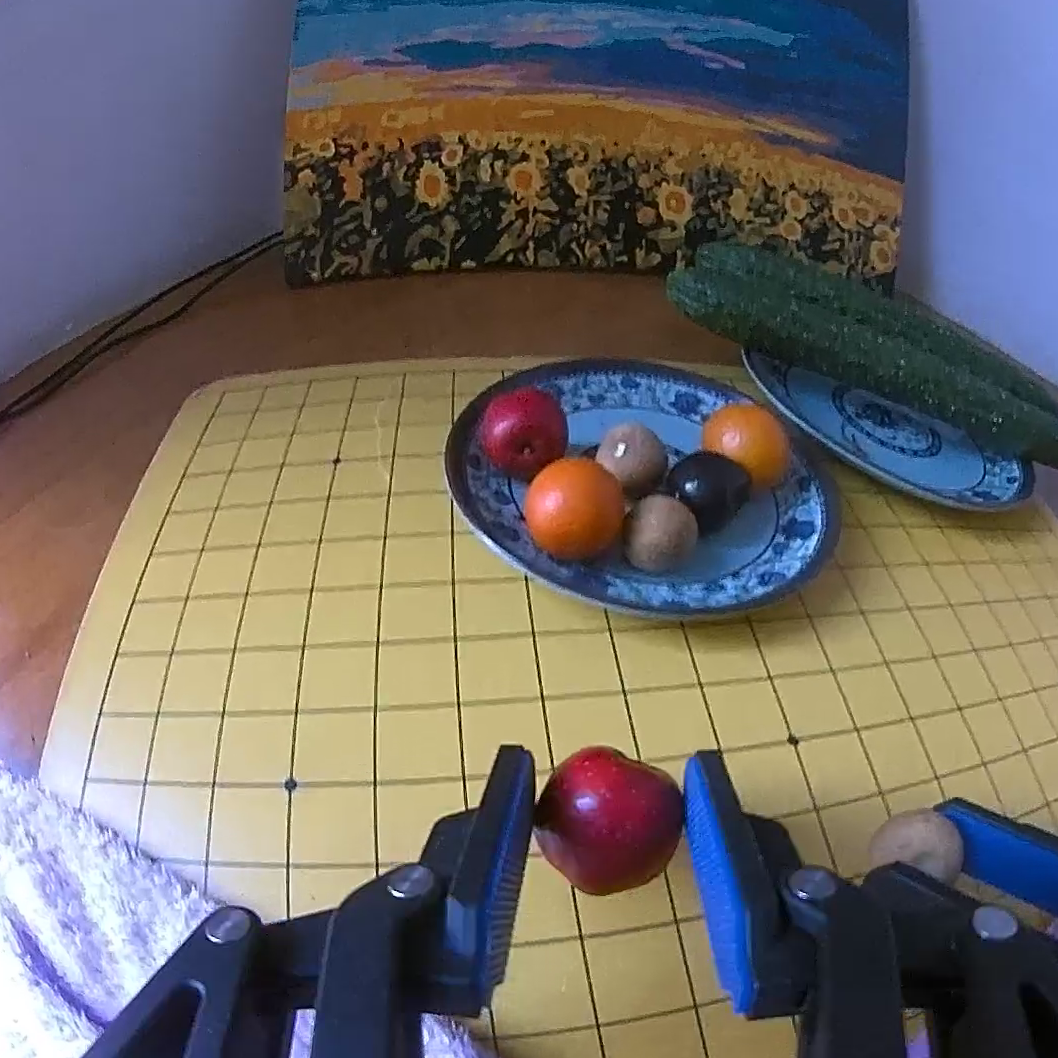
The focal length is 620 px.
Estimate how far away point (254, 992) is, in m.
0.057
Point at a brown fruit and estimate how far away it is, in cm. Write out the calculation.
Position in the image: (659, 532)
Opposite edges: (661, 495), (661, 572)
Span in pixels = 572 - 495 = 77 px
Real span ≈ 2.4 cm
Distance = focal length × real span / span in pixels = 620 × 2.4 / 77 = 19.3 cm
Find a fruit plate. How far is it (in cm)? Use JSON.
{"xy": [781, 536], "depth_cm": 22.1}
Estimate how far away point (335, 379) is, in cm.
26.2
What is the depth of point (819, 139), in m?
0.363
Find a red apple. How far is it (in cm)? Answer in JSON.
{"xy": [609, 816], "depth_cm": 11.2}
